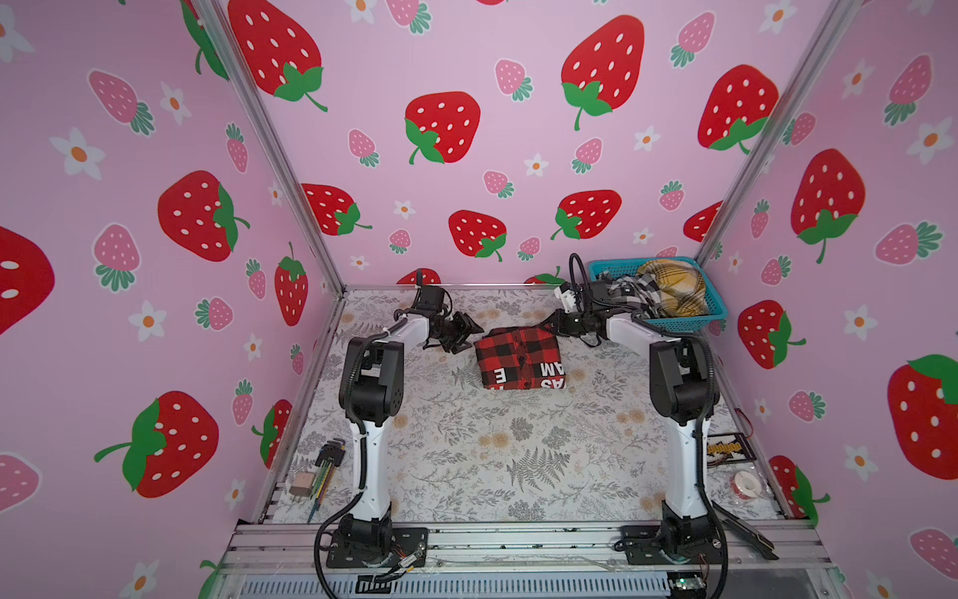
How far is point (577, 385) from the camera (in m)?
1.00
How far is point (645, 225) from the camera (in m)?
1.10
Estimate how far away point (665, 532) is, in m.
0.68
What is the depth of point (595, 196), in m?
1.02
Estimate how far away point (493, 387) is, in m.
0.93
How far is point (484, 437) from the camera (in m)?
0.91
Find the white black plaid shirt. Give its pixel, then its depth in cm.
(640, 291), 109.9 cm
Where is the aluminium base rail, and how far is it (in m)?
(459, 550), 0.766 m
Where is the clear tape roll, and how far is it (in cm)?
(744, 484), 82.6 cm
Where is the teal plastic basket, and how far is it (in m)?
(693, 323), 1.064 m
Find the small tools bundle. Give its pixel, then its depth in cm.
(331, 456), 85.3 cm
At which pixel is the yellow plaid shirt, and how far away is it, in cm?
(683, 288), 108.6 cm
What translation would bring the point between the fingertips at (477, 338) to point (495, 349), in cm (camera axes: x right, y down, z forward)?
5.1, 2.9, -5.8
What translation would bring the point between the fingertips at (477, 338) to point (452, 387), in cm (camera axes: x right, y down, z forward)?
-6.8, 13.4, -4.6
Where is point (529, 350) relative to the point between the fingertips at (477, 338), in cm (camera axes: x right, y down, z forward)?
14.4, 3.1, -5.7
